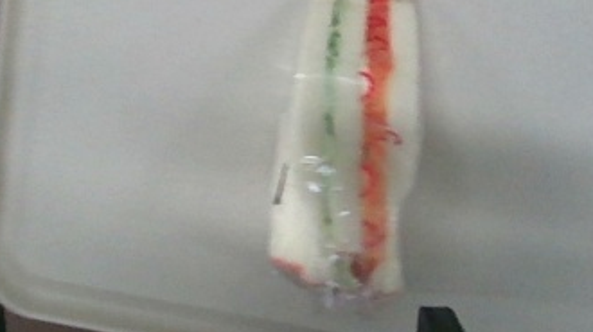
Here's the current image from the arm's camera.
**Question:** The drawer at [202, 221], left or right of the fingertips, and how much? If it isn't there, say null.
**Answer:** null

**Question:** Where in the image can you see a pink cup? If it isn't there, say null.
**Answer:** null

